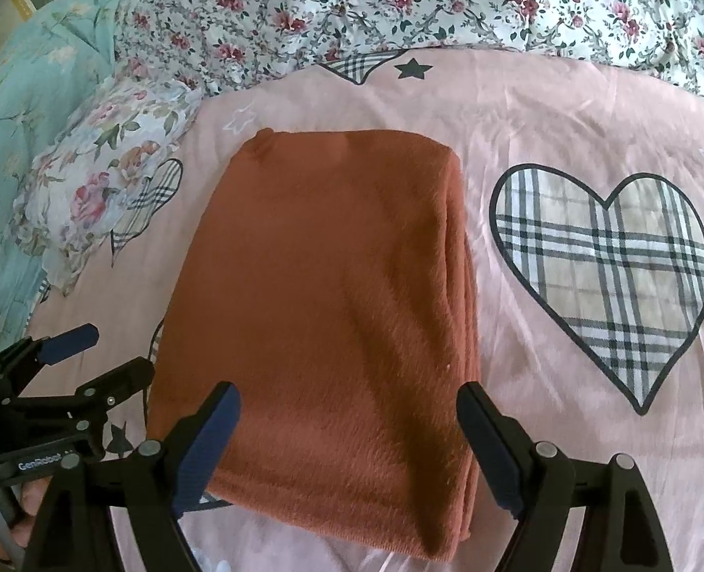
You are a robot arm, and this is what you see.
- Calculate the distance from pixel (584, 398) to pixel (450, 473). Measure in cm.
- 9.7 cm
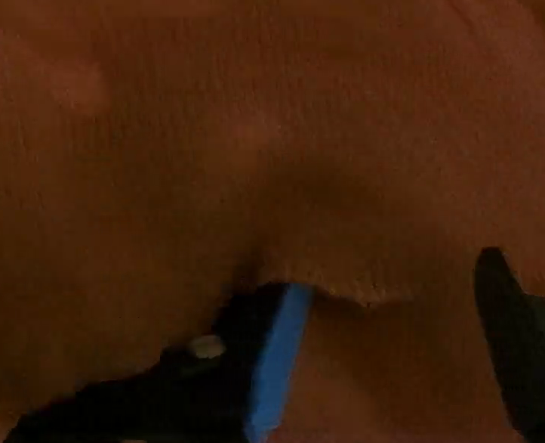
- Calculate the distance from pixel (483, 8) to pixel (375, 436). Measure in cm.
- 14.4 cm
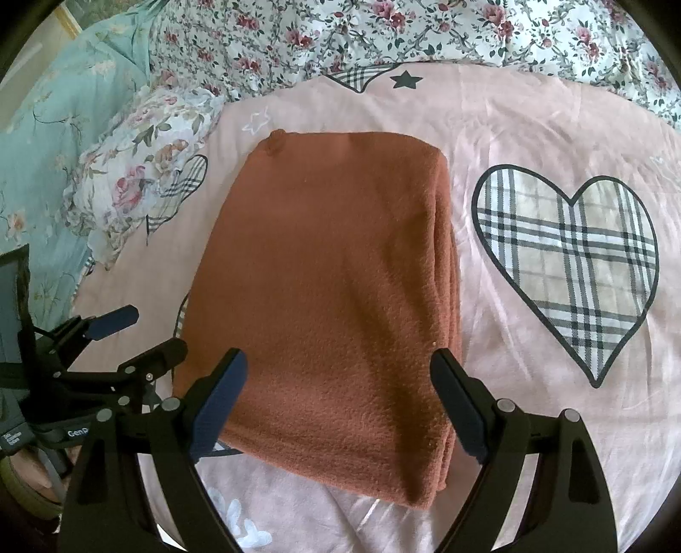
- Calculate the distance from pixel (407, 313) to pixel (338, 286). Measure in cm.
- 5.0 cm
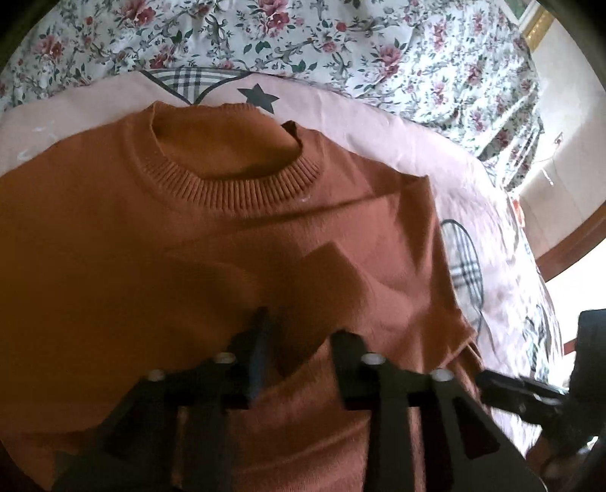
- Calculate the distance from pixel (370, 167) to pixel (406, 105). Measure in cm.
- 16.1 cm
